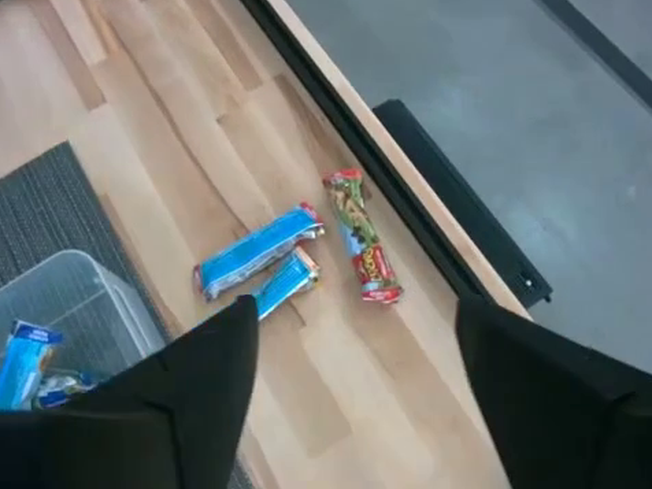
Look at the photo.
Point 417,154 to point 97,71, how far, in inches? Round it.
about 21 in
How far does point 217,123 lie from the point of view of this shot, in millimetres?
about 463 mm
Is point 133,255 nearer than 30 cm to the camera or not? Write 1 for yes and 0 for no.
0
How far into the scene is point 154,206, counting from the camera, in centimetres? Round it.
about 44 cm
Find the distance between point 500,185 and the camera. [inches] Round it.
about 52 in
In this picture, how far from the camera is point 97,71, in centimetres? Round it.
about 49 cm
